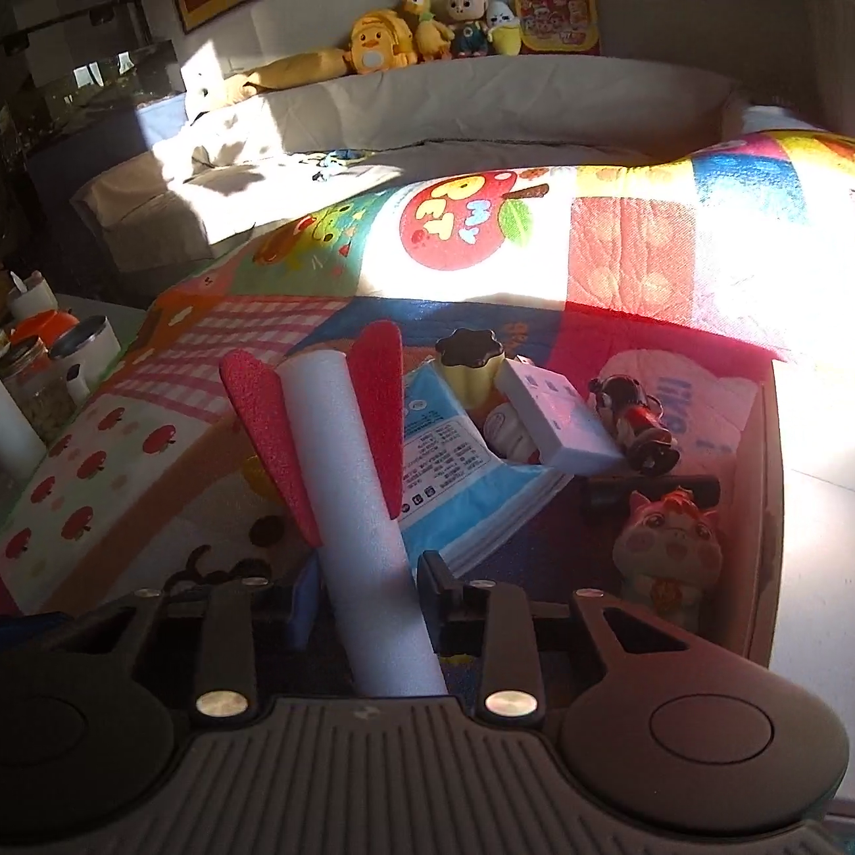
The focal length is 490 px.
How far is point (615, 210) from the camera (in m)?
0.303
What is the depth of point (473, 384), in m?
0.260
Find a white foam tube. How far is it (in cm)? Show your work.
Position in the image: (360, 520)
Endpoints: (321, 540), (390, 519)
Size in the image = √((390 − 321)² + (540 − 519)²) = 72 px
Real size ≈ 1.9 cm
Depth = focal length × real size ÷ size in the image = 490 × 1.9 ÷ 72 = 12.9 cm
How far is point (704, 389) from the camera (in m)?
0.253
